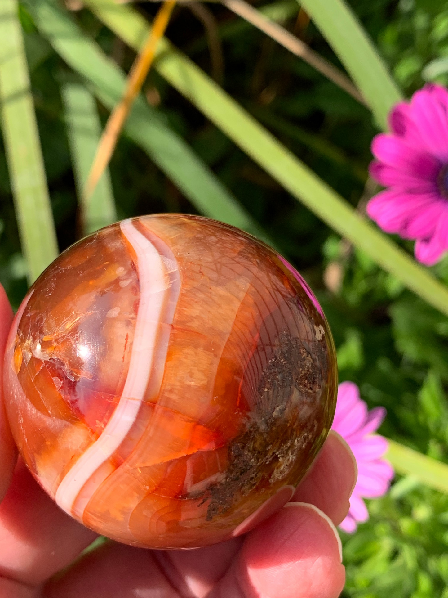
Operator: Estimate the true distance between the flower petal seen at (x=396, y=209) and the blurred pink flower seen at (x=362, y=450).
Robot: Approximately 3.3 inches.
